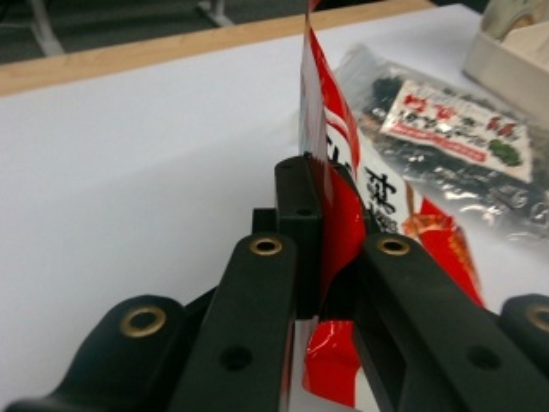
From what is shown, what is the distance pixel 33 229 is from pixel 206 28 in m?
1.791

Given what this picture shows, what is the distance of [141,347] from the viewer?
0.183ft

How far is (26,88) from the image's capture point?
0.322 metres

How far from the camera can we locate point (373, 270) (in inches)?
2.86

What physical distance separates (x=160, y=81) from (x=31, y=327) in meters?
0.227

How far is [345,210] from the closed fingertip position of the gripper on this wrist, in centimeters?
2.4

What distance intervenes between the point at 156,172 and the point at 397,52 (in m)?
0.343

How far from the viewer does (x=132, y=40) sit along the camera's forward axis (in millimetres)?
1609

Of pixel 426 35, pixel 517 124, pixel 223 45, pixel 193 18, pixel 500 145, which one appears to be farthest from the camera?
pixel 193 18

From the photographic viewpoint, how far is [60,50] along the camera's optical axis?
4.645 ft

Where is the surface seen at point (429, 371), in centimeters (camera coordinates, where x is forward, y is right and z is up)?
(5.2, 2.2, -2.3)

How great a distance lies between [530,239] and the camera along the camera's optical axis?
277mm

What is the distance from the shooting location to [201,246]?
23.1 centimetres

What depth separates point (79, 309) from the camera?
0.642 feet

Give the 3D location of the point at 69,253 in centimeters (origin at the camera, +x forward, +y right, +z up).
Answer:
(21.5, -11.7, -2.7)

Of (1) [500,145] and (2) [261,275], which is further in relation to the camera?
(1) [500,145]

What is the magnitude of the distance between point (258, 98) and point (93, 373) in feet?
1.030

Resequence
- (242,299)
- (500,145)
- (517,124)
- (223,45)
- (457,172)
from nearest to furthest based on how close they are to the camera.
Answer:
(242,299) → (457,172) → (500,145) → (517,124) → (223,45)

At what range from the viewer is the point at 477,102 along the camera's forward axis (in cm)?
36.2

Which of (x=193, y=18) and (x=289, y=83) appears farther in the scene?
(x=193, y=18)

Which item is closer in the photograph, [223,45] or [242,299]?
[242,299]

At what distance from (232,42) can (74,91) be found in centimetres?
18.0

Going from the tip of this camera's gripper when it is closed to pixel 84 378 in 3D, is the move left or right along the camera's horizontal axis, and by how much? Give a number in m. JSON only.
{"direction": "left", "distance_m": 0.033}

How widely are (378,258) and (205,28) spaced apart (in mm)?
1937

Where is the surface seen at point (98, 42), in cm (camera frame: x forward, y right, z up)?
(154.7, -72.4, 67.6)

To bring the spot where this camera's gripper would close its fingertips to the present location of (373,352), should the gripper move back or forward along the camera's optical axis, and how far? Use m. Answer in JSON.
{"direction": "back", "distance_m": 0.030}

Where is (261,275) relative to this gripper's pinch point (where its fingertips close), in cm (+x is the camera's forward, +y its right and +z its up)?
(-3.8, -1.0, -1.7)
